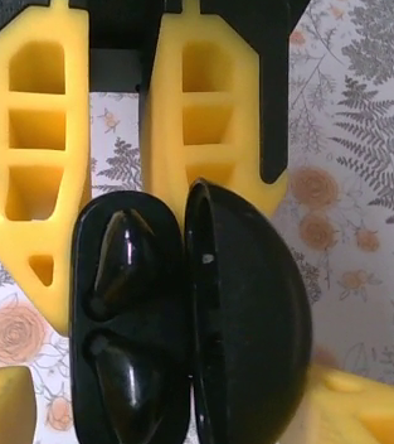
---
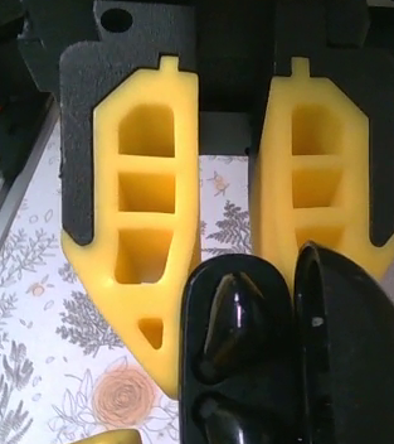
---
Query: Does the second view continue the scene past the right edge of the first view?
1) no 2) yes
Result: 1
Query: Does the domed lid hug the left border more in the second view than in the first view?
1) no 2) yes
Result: 1
